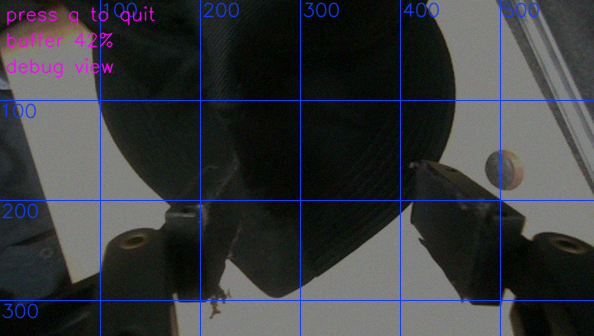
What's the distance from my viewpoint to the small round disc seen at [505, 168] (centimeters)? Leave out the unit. 35.9
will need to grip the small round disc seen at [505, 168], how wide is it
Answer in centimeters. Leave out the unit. 4.5
